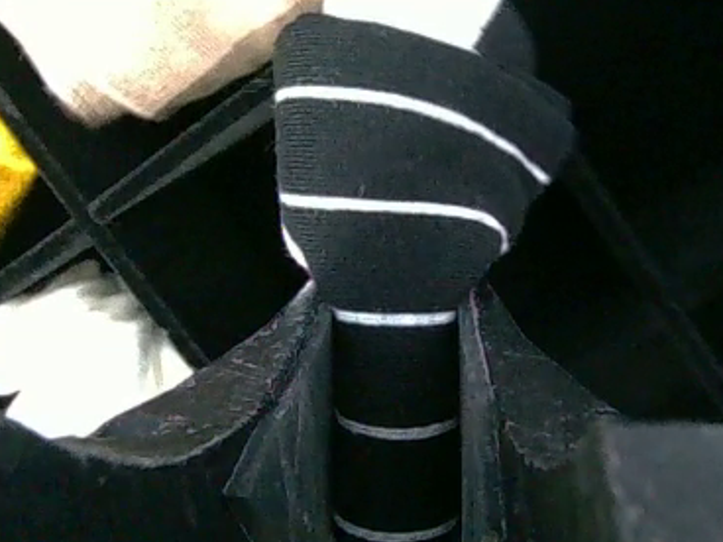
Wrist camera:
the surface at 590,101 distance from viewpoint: 6.9 inches
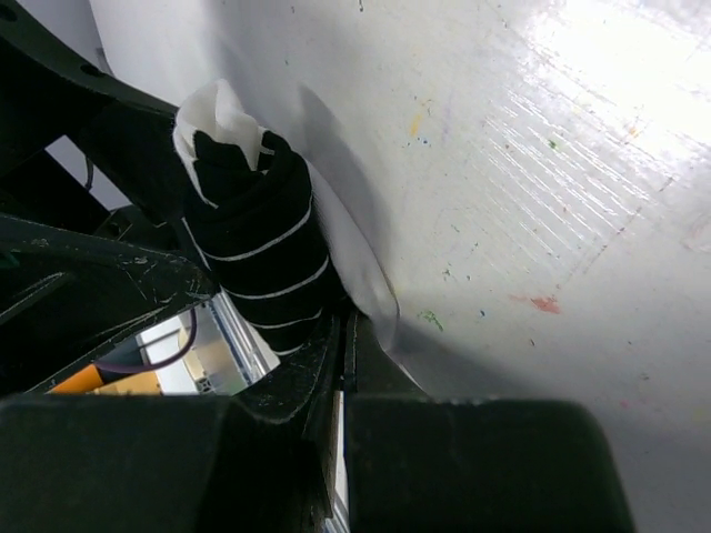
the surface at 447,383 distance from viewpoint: 4.9 inches
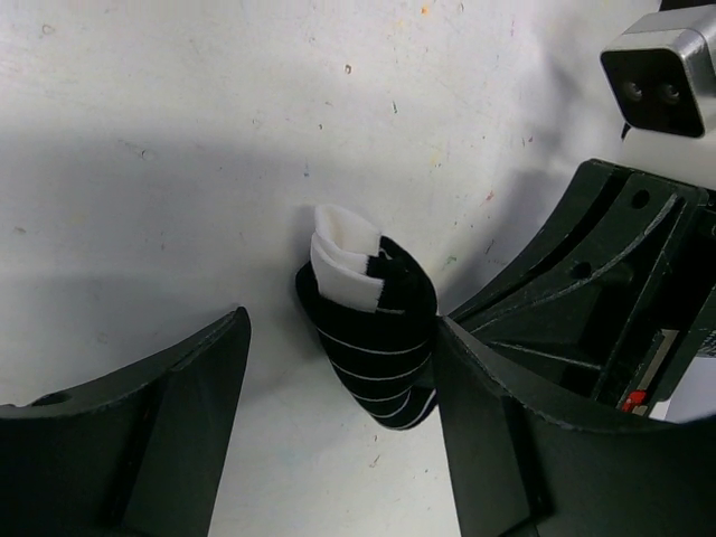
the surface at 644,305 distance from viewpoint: 6.6 inches
